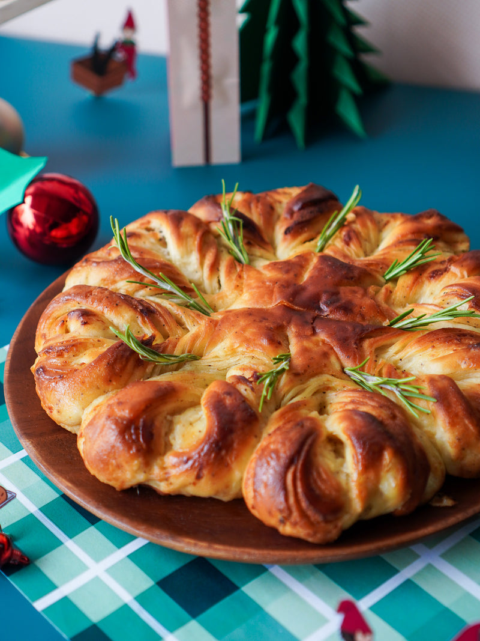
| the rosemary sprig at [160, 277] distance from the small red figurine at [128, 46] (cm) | 44.2 |
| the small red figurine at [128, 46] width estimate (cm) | 1.6 |
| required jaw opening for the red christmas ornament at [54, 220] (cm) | 5.9 |
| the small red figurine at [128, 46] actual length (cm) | 5.9 |
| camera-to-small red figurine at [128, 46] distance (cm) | 97.7 |
